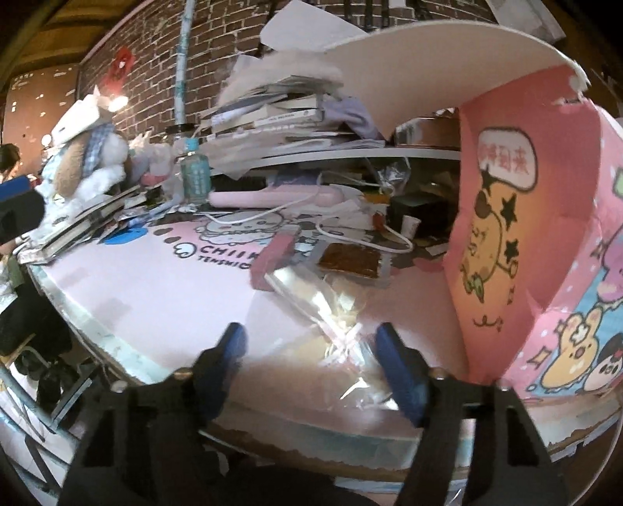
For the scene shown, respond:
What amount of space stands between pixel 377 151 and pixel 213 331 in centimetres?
28.8

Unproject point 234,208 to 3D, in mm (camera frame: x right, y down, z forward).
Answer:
(-113, -82, 330)

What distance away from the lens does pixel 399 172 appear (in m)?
0.312

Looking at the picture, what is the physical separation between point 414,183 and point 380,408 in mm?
339

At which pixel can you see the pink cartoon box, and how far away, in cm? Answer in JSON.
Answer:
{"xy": [506, 233], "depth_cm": 7.7}

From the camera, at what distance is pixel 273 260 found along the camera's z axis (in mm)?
168

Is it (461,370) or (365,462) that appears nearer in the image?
(365,462)

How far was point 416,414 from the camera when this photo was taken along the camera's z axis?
0.063 meters

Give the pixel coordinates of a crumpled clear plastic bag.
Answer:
(311,296)

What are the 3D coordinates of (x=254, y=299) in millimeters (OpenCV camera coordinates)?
(-39, 24, 159)

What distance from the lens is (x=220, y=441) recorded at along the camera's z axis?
0.077 meters

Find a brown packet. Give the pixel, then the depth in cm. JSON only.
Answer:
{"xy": [350, 260], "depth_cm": 19.9}

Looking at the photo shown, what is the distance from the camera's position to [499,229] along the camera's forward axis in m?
0.083

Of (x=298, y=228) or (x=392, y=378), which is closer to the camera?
(x=392, y=378)

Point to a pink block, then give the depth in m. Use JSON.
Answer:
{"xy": [274, 253], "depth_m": 0.178}

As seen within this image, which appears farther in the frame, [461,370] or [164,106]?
[164,106]

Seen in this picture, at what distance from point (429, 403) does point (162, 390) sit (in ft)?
0.298

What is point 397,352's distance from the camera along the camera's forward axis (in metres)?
0.089

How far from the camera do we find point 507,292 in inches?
2.90

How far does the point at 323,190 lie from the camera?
30.6 cm

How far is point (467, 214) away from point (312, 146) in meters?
0.243
